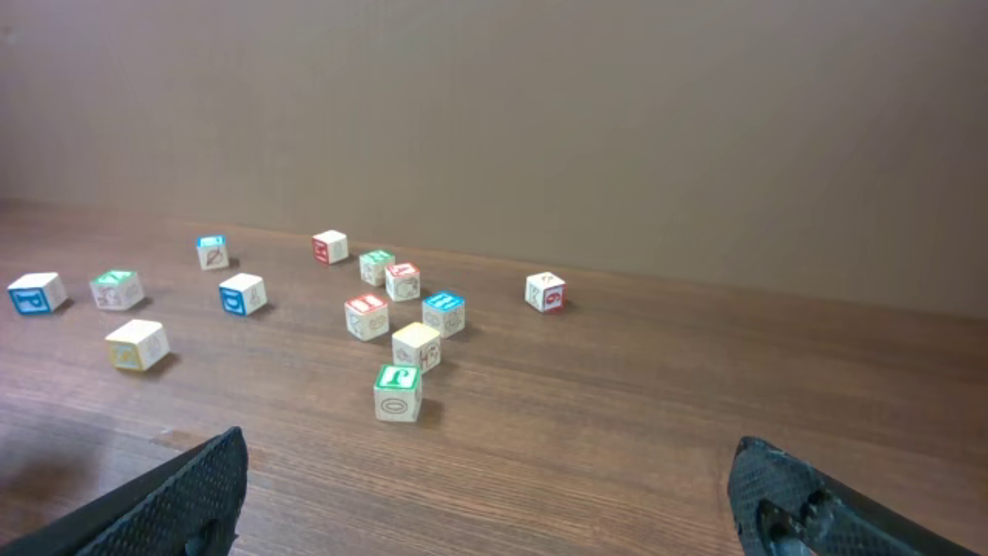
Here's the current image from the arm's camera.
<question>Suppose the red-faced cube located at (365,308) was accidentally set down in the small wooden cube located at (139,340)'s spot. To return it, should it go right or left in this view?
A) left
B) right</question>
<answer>B</answer>
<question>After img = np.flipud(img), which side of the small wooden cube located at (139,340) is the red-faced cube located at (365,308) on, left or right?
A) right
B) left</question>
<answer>A</answer>
